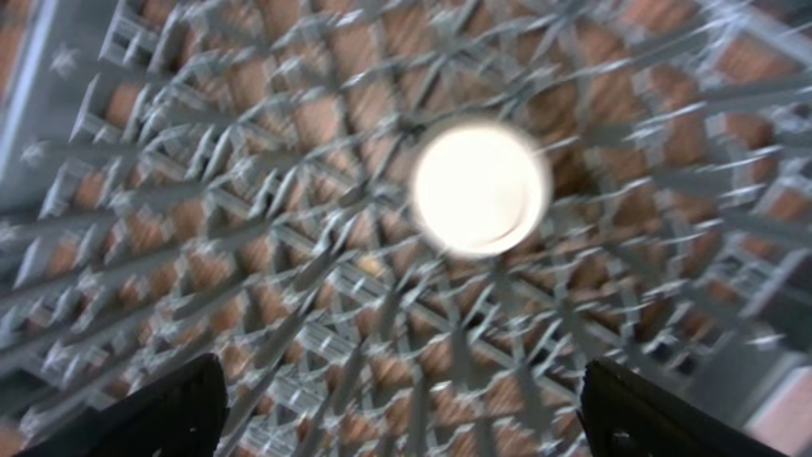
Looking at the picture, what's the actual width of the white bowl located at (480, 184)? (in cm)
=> 5.8
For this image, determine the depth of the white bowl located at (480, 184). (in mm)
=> 172
